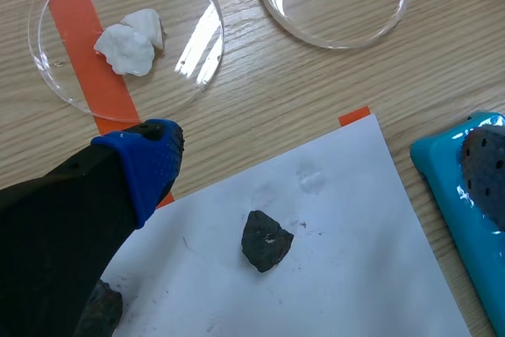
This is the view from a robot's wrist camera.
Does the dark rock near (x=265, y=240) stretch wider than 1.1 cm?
yes
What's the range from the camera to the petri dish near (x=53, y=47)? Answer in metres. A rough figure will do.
around 0.18 m
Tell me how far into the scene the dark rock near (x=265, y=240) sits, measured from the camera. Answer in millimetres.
around 164 mm
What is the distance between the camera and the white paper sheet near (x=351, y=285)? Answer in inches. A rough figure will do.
around 7 in
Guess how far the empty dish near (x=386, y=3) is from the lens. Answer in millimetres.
around 215 mm
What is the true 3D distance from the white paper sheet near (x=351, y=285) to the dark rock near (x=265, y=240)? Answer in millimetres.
around 59 mm
